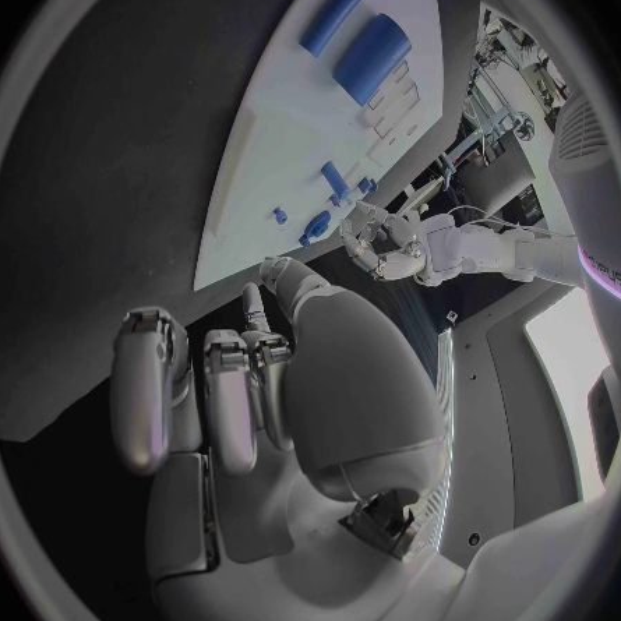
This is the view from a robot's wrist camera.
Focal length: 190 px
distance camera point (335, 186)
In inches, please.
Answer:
8 in.
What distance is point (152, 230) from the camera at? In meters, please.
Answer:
0.12 m.
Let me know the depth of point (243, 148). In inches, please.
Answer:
4 in.
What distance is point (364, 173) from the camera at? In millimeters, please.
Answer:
300 mm.
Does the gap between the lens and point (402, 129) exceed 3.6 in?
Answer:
Yes.
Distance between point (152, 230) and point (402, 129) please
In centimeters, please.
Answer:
34 cm.
